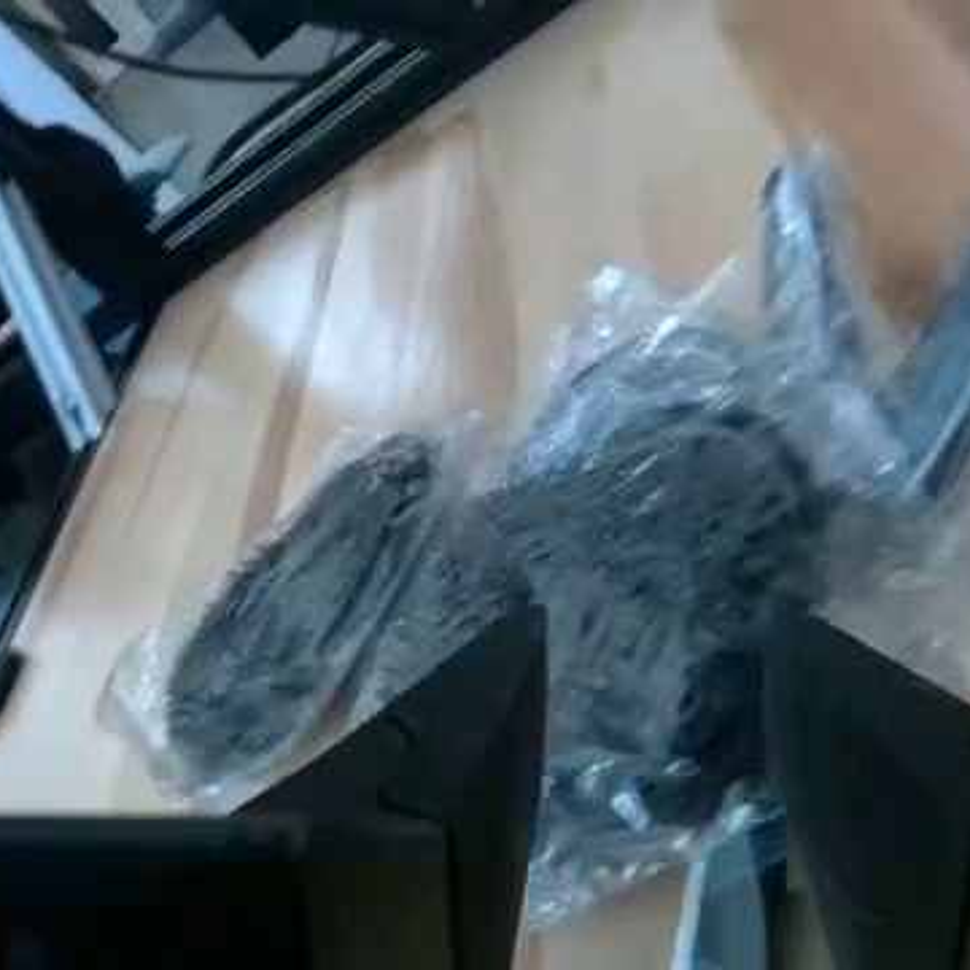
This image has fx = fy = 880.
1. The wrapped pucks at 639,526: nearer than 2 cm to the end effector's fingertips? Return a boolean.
False
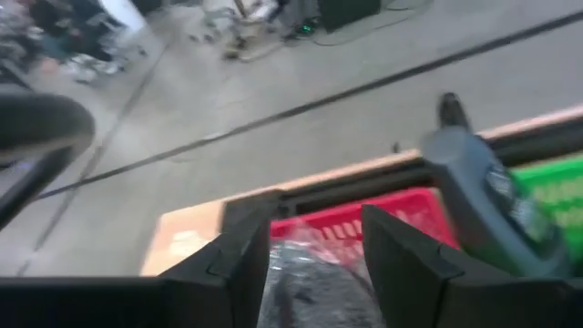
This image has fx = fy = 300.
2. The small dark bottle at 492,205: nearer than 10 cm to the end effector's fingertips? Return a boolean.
True
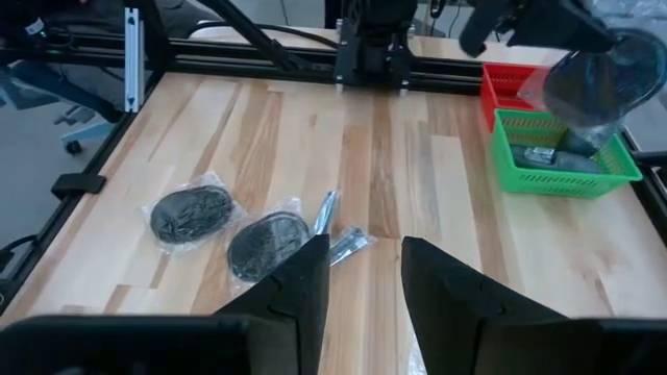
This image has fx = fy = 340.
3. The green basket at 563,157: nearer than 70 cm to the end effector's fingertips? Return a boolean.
True
